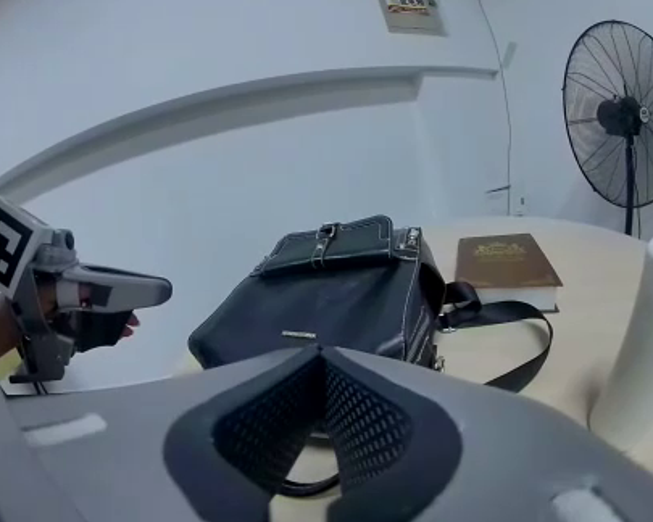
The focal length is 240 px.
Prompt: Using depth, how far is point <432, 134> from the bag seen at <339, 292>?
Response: Roughly 1348mm.

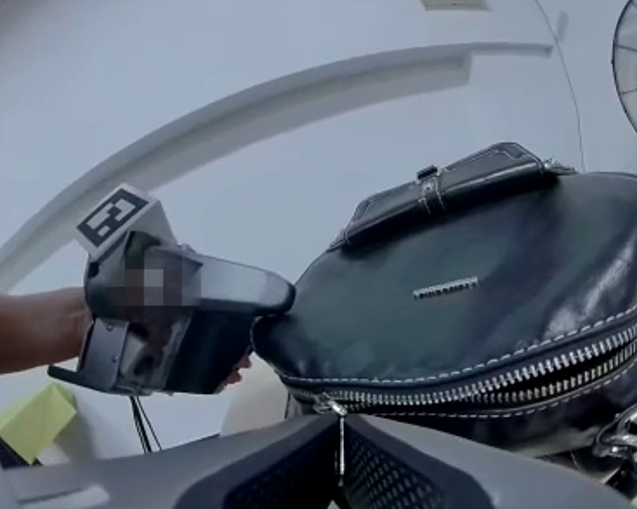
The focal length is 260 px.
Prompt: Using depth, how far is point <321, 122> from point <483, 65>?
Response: Roughly 892mm.

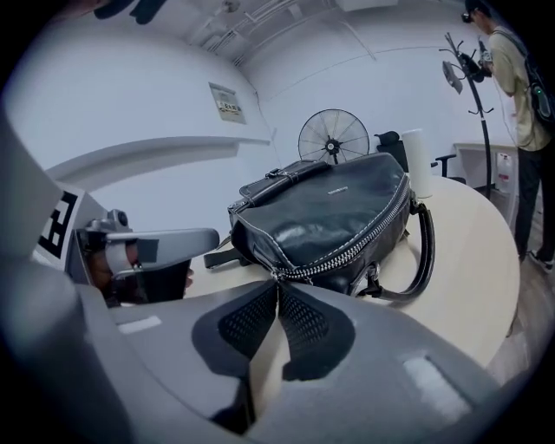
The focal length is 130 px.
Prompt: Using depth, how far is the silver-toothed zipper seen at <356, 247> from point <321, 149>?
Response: Roughly 1512mm.

